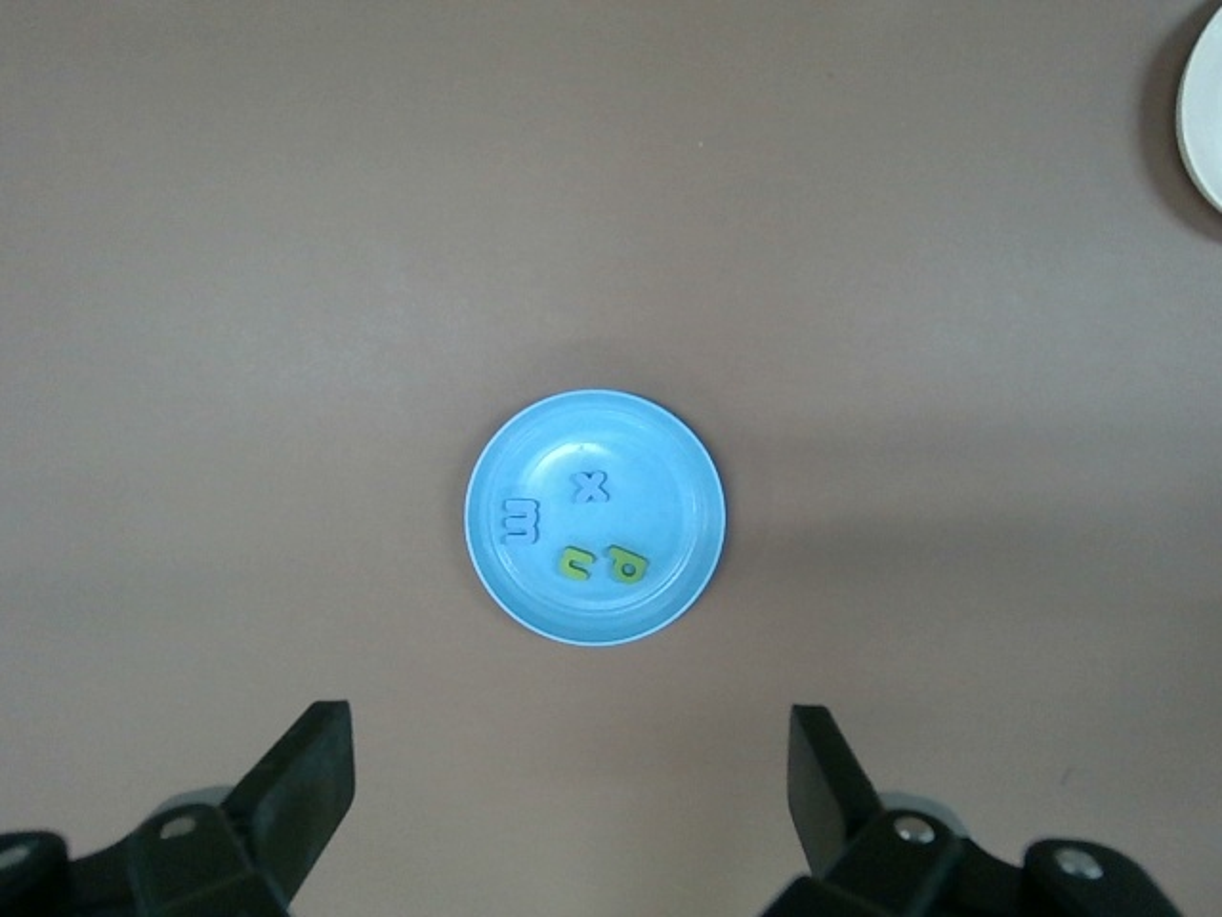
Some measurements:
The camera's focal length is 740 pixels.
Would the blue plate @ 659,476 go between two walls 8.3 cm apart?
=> no
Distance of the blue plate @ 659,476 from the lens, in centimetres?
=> I'd say 58.6 cm.
